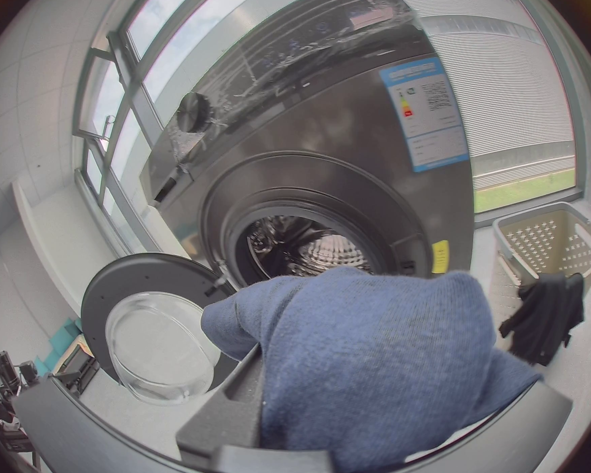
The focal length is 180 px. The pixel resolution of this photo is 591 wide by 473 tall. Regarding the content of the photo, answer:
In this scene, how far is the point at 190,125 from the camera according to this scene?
19.8 cm

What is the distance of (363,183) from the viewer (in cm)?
19.5

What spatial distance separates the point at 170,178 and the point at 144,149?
5.405 feet

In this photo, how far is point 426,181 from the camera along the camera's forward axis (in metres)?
0.16

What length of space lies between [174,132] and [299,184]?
233 mm

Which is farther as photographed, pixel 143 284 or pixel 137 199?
pixel 137 199

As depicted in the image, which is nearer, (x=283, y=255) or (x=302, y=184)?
(x=302, y=184)

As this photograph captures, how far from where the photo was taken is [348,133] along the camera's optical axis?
0.17 m

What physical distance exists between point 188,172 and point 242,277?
0.25m

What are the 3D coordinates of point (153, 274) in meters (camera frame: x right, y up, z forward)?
(-0.306, -0.079, 0.306)

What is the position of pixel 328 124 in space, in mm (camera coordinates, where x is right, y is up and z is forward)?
(36, 120, 169)

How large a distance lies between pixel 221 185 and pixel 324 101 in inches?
7.72

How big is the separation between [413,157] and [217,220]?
1.070 ft

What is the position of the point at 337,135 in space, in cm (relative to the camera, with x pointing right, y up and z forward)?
(4.6, 10.9, 17.2)

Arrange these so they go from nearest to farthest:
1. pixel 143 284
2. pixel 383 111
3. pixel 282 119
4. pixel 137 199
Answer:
pixel 383 111, pixel 282 119, pixel 143 284, pixel 137 199

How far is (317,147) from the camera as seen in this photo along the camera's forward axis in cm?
18.7

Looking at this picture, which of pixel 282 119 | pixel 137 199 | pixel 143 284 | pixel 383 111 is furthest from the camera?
pixel 137 199

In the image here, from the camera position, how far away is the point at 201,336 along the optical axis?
0.32 meters

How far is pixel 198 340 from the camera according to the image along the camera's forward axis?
0.30m

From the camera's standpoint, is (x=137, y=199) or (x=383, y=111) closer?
(x=383, y=111)

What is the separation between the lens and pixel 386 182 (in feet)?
0.60

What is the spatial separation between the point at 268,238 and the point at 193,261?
36.2cm

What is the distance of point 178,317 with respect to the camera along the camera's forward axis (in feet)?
1.01
